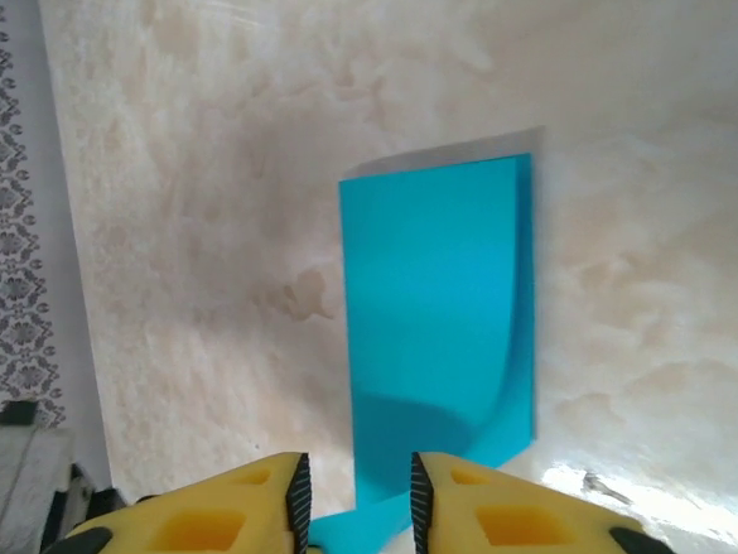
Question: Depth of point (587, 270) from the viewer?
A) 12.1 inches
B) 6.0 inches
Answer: B

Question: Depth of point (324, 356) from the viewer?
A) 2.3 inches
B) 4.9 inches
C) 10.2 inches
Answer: C

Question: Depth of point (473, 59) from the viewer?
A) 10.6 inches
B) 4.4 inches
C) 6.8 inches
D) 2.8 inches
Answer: C

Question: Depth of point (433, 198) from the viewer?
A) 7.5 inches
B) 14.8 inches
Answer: A

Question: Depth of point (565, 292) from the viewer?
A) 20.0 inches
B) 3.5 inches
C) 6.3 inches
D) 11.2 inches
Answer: C

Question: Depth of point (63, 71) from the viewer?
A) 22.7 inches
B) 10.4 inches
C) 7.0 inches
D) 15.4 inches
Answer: A

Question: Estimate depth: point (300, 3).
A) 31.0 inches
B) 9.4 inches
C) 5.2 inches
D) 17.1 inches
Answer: B

